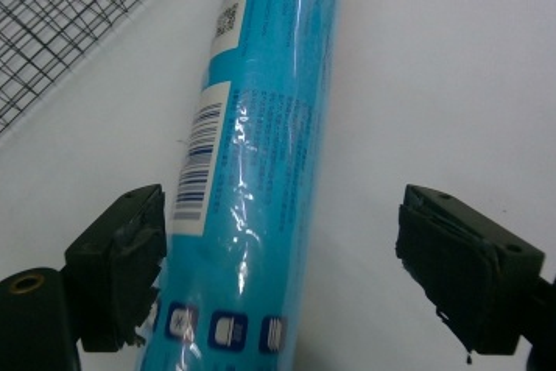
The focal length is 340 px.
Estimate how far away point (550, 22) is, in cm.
17.9
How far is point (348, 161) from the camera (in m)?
0.174
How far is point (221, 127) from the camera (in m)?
0.122
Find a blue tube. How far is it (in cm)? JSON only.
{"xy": [225, 325], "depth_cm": 10.5}
